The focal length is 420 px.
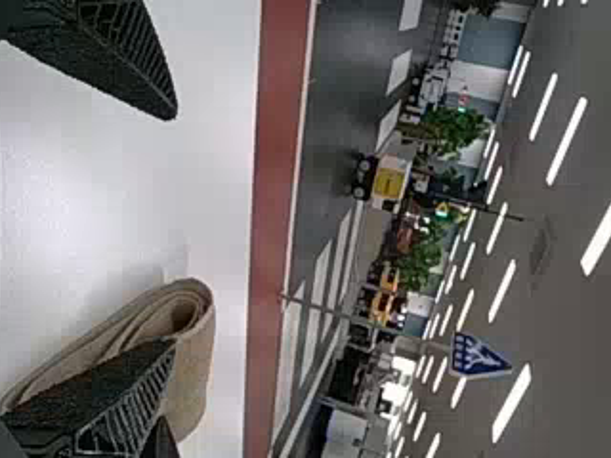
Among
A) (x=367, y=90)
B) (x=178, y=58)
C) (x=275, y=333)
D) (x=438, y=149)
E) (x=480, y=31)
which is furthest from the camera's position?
(x=480, y=31)

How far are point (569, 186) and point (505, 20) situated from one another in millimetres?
9699

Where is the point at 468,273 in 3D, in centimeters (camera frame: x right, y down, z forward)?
(403.8, 111.2, 989.1)

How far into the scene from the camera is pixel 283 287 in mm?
3832

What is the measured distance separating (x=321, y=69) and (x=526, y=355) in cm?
413.7

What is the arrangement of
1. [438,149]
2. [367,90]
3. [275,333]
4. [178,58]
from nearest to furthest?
[178,58] < [275,333] < [367,90] < [438,149]

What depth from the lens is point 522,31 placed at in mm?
12007

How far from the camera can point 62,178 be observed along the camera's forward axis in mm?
267

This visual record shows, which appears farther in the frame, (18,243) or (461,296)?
(461,296)

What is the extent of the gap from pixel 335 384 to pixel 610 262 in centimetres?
664.6

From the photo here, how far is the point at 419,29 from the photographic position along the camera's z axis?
7444 mm

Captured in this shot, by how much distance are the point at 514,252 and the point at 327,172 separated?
4118 millimetres

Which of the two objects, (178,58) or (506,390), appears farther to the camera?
(506,390)

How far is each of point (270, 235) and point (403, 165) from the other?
9.289ft

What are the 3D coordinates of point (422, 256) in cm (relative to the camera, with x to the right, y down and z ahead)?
(320.8, 75.6, 1103.5)

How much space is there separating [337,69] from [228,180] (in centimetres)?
342.6

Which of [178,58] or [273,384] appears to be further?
[273,384]

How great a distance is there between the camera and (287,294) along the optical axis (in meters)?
3.960

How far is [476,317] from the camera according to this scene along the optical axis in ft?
25.886

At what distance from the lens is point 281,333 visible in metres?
4.223

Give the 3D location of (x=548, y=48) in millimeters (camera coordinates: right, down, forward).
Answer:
(5153, -3832, 8242)

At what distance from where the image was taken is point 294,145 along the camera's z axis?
10.366 feet

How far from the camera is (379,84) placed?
547.5cm
